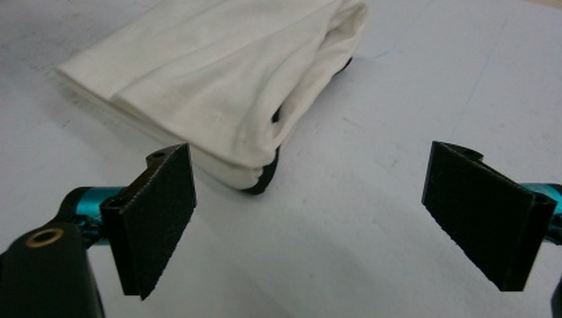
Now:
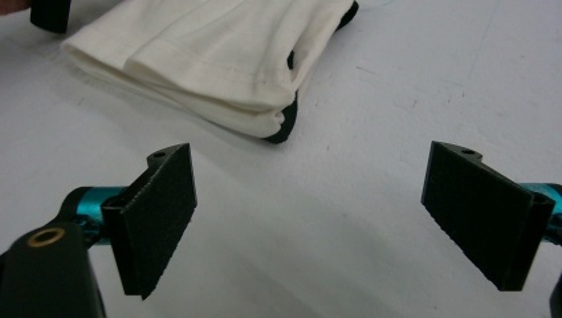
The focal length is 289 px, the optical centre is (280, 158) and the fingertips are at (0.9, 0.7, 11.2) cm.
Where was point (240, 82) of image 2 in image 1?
[223, 134]
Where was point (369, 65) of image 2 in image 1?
[355, 117]
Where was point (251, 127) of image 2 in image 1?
[229, 178]
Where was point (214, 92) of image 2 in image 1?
[197, 138]
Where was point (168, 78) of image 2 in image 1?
[154, 119]
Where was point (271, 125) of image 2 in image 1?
[249, 179]
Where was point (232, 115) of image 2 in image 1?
[212, 163]
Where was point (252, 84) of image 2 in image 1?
[234, 138]
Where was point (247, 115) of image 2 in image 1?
[226, 166]
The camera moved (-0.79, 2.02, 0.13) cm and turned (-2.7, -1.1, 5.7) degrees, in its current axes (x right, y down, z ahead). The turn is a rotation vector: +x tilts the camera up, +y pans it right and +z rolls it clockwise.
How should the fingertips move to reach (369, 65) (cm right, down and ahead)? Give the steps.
In image 1: (355, 117)
Lens distortion: small
Without the rotation = (355, 117) rotated by (2.7, 1.1, -5.7) degrees = (356, 95)
Parallax in y = 95 - 65 = 30 px
Pixels from centre = 95 - 158 = -63 px
Depth = (focal length * move down - pixels from centre * move ahead) / parallax = (289 * 2.02 - (-63) * 0.13) / 30 = (583.78 - (-8.19)) / 30 = 591.97 / 30 = 19.7 cm
Right of the camera = (x - centre x) * depth / focal length = (369 - 280) * 19.7 / 289 = 6.1 cm
Down from the camera = (y - centre y) * depth / focal length = (65 - 158) * 19.7 / 289 = -6.3 cm
Offset = (right, down, depth) - fingertips = (6.1, -6.3, 19.7) - (0.9, 0.7, 11.2) = (5.2, -7.0, 8.5) cm
Would the fingertips close on that exact spot? no
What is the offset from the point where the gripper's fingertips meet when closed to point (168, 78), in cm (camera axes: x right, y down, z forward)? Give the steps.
In image 1: (154, 119)
Lens distortion: small
Without the rotation = (154, 119) rotated by (2.7, 1.1, -5.7) degrees = (156, 118)
Parallax in y = 118 - 78 = 40 px
Pixels from centre = 118 - 158 = -40 px
Depth = (focal length * move down - pixels from centre * move ahead) / parallax = (289 * 2.02 - (-40) * 0.13) / 40 = (583.78 - (-5.2)) / 40 = 588.98 / 40 = 14.7 cm
Right of the camera = (x - centre x) * depth / focal length = (168 - 280) * 14.7 / 289 = -5.7 cm
Down from the camera = (y - centre y) * depth / focal length = (78 - 158) * 14.7 / 289 = -4.1 cm
Offset = (right, down, depth) - fingertips = (-5.7, -4.1, 14.7) - (0.9, 0.7, 11.2) = (-6.6, -4.8, 3.5) cm
Would the fingertips close on that exact spot? no
